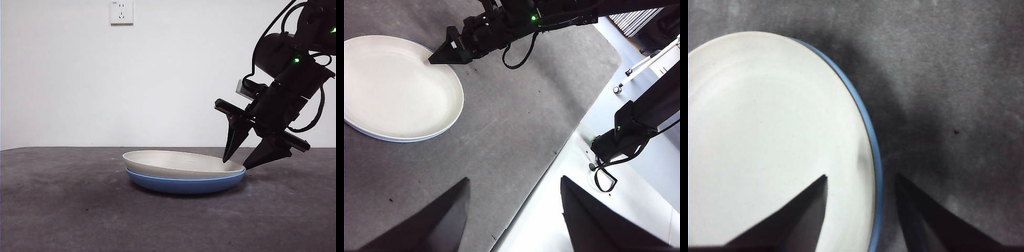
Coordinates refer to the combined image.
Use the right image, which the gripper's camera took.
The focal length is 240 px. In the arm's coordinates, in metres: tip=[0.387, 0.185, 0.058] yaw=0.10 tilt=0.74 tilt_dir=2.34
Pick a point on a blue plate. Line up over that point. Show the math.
Blue plate: at (873, 146)
Where the gripper would land: (865, 181)
Offset right in the picture: about 0.008 m
Offset up in the picture: about 0.018 m
Picture right, in the arm's axes = (cos(yaw), sin(yaw)) = (cos(0.10), sin(0.10)) = (0.995, 0.100)
Picture up, in the arm's axes = (-sin(yaw), cos(yaw)) = (-0.100, 0.995)
Move = offset right * picture right + offset up * picture up = 0.008 * (0.995, 0.100) + 0.018 * (-0.100, 0.995) = (0.006, 0.019) m
Target = tip + move = (0.387, 0.185) + (0.006, 0.019) = (0.393, 0.204) m
Length of the move = sqrt(0.006^2 + 0.019^2) = 0.01992 m
Already lined up (within 0.02 m)? 0.01992 < 0.02, so yes
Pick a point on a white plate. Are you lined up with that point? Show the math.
White plate: at (767, 120)
Where the gripper would land: (865, 181)
Offset right in the picture: about -0.084 m
Offset up in the picture: about 0.042 m
Picture right, in the arm's axes = (cos(yaw), sin(yaw)) = (cos(0.10), sin(0.10)) = (0.995, 0.100)
Picture up, in the arm's axes = (-sin(yaw), cos(yaw)) = (-0.100, 0.995)
Move = offset right * picture right + offset up * picture up = -0.084 * (0.995, 0.100) + 0.042 * (-0.100, 0.995) = (-0.088, 0.033) m
Target = tip + move = (0.387, 0.185) + (-0.088, 0.033) = (0.299, 0.218) m
Length of the move = sqrt((-0.088)^2 + 0.033^2) = 0.094 m
Lined up (within 0.02 m)? 0.094 >= 0.02, so no
